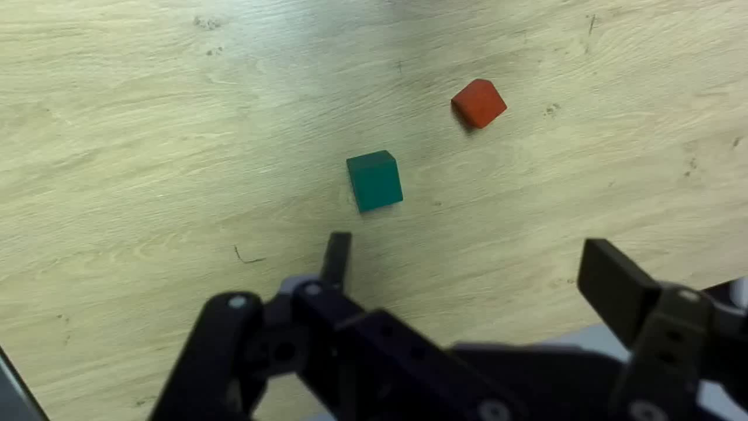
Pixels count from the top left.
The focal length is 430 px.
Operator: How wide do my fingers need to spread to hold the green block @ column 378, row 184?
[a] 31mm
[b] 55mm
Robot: b
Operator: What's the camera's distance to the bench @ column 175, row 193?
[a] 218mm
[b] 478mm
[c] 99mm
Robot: b
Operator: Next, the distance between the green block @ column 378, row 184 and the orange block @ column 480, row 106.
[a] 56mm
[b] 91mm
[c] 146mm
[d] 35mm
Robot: c
